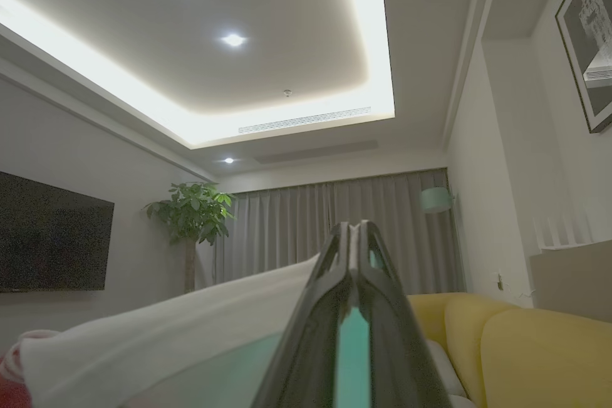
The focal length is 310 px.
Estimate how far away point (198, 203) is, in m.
2.990
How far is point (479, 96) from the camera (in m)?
1.975
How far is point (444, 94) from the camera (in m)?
2.668
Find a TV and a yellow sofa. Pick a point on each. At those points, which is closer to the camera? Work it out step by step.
TV: pixel (24, 233), depth ≈ 186.0 cm
Yellow sofa: pixel (577, 351), depth ≈ 60.1 cm
Compare the depths: 60.1 < 186.0
Closer to the camera: yellow sofa
